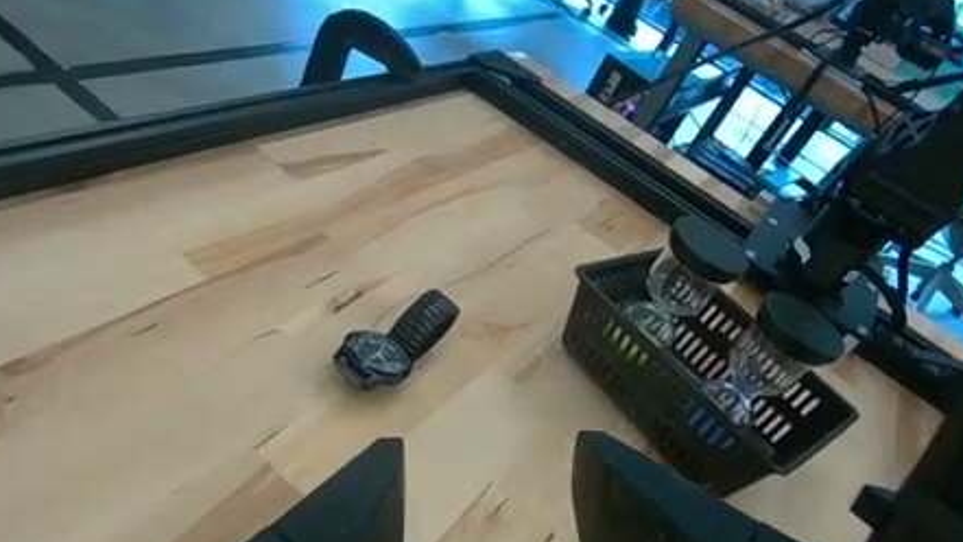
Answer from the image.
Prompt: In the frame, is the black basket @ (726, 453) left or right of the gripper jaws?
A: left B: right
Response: B

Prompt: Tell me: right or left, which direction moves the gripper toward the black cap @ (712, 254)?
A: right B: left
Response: A

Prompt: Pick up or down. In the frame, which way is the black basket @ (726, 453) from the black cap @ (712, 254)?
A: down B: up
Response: A

